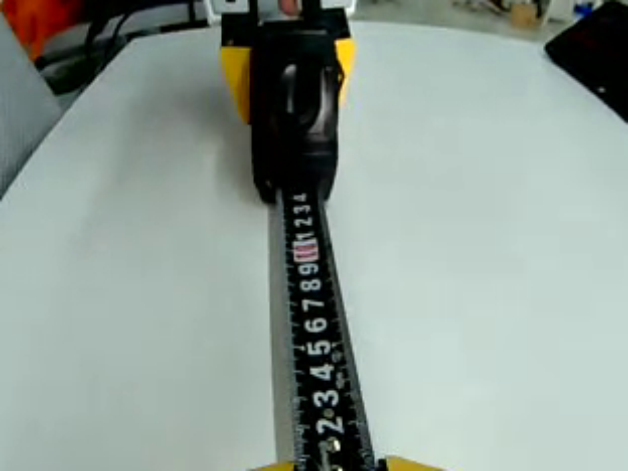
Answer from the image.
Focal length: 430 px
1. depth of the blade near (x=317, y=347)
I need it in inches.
5.6 in
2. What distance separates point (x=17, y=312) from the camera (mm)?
164 mm
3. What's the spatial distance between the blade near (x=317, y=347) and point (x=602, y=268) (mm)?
165 mm
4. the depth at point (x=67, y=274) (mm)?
183 mm
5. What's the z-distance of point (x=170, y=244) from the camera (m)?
0.201 m
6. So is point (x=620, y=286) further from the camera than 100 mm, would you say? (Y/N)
Y
